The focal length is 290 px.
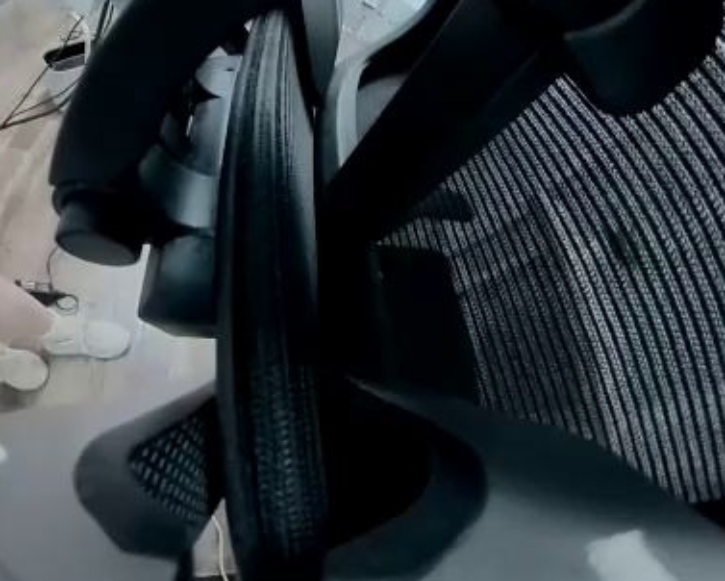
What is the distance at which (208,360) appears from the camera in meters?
0.820

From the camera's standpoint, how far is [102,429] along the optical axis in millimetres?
568

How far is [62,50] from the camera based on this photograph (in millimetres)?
476

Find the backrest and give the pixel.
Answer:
(258, 324)

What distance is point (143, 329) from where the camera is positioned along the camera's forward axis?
0.708 m

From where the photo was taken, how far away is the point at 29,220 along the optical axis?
0.512 meters

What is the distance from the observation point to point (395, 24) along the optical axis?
2.065m

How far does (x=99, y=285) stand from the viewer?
64.2 centimetres

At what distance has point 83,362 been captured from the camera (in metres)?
0.574
